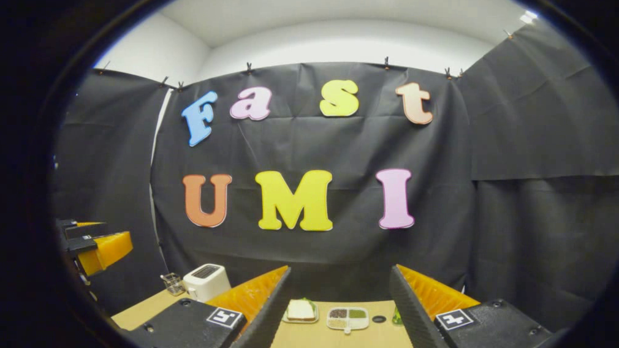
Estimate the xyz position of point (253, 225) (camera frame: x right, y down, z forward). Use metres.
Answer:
(-0.277, 0.273, 0.893)

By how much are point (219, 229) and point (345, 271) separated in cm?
65.7

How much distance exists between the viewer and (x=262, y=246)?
87.5 centimetres

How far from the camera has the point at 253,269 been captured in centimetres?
85.5

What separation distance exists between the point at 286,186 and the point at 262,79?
0.726 meters

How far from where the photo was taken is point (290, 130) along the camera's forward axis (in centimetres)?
92.3

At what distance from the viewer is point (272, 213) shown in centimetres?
88.3

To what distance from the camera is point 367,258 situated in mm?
810

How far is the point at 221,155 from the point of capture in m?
0.941

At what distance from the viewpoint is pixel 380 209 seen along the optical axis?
32.43 inches

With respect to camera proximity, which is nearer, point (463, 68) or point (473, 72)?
point (473, 72)

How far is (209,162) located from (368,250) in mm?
922

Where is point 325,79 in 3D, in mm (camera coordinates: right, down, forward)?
(65, -579, 945)

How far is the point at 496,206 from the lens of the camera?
0.555m

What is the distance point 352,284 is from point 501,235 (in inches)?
29.97

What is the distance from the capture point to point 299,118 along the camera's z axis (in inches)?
36.44

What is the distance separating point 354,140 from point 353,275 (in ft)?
2.393

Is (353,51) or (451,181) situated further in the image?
(353,51)

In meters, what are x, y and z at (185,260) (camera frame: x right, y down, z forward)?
(-0.684, 0.475, 0.791)

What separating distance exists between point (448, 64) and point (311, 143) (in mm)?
1126
